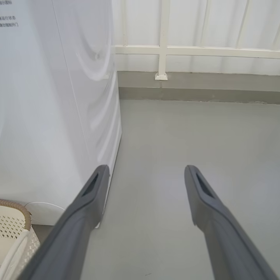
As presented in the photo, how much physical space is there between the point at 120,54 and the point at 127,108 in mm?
374

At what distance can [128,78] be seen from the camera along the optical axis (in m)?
1.180

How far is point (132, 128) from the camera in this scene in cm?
88.7

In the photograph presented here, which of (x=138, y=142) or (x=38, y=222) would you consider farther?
(x=138, y=142)

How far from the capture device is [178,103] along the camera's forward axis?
3.569ft

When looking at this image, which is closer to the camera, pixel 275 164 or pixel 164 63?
pixel 275 164

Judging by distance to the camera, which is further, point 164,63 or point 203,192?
point 164,63

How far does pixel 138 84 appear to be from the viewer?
111.5 cm

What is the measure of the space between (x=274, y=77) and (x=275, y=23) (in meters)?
0.309

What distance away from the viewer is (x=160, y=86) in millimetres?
1094

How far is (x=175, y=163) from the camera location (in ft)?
2.306

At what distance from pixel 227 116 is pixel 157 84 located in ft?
1.384

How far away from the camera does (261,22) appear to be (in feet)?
3.379

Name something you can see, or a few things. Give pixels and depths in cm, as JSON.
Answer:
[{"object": "white railing", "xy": [241, 52], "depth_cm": 106.5}, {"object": "washing machine", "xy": [28, 97], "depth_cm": 25.7}]

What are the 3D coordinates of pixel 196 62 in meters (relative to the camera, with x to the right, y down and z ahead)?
(0.348, -0.478, 1.217)

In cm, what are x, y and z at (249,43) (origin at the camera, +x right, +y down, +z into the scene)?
(61.4, -53.7, 109.4)

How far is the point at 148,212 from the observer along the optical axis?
537 millimetres

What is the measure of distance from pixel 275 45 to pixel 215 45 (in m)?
0.307
